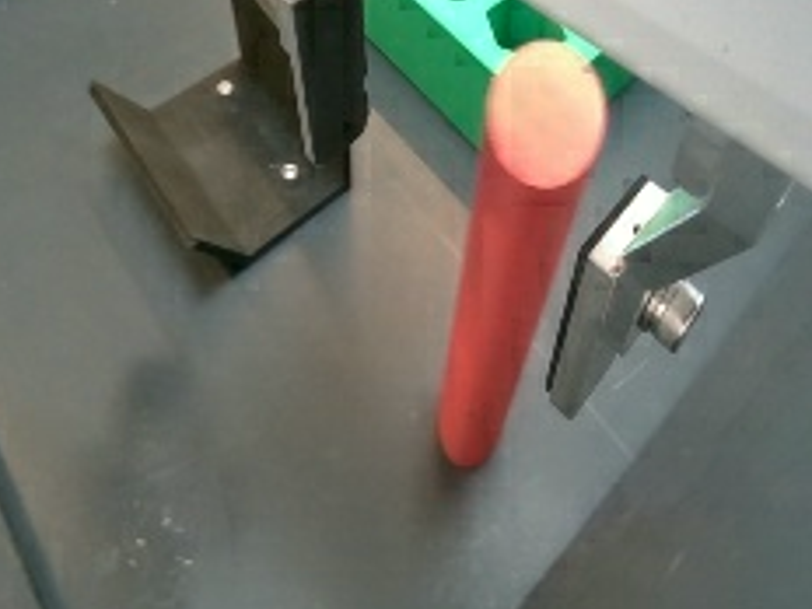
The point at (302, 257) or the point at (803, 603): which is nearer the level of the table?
the point at (302, 257)

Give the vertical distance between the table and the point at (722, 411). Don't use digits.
twenty-eight millimetres

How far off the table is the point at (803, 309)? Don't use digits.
thirty-one millimetres

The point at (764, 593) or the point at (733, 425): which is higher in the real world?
the point at (764, 593)

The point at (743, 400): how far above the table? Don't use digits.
thirty-two millimetres

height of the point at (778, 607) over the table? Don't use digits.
seventy-seven millimetres

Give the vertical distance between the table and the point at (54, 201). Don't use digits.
zero millimetres

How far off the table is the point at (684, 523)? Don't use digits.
forty-one millimetres

